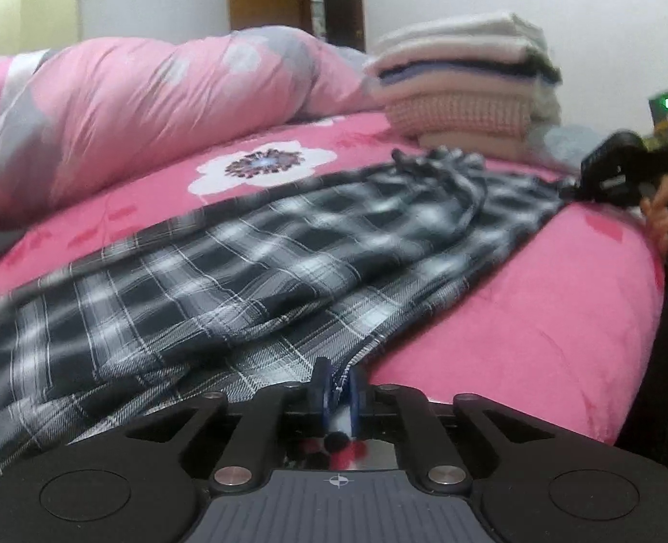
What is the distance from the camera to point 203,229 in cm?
29.7

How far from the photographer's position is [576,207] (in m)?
0.318

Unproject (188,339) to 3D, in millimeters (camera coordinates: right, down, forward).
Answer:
(-75, 34, 173)

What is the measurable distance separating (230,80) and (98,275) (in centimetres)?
54.5

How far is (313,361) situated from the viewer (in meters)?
0.163

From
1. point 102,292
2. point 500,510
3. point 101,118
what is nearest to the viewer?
point 500,510

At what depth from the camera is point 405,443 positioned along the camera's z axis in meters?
0.073

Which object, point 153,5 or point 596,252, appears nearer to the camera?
point 596,252

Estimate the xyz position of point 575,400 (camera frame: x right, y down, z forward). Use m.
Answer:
(0.121, 0.064, 0.143)

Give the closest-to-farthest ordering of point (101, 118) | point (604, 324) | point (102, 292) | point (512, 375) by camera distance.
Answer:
1. point (512, 375)
2. point (604, 324)
3. point (102, 292)
4. point (101, 118)

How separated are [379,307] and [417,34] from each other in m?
0.510

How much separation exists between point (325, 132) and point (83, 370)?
68.2 centimetres

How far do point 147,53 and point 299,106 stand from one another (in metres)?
0.402

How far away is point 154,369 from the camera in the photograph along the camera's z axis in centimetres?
15.4

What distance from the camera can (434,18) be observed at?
4.528ft

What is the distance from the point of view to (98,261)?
255mm

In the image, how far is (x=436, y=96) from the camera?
543 millimetres

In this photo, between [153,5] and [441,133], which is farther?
[153,5]

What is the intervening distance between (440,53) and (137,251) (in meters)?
0.502

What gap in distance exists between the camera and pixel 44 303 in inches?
8.39

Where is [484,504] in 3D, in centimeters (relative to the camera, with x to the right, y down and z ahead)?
(2.5, 3.9, 4.8)

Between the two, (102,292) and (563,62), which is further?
(563,62)

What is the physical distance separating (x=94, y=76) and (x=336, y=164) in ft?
1.508
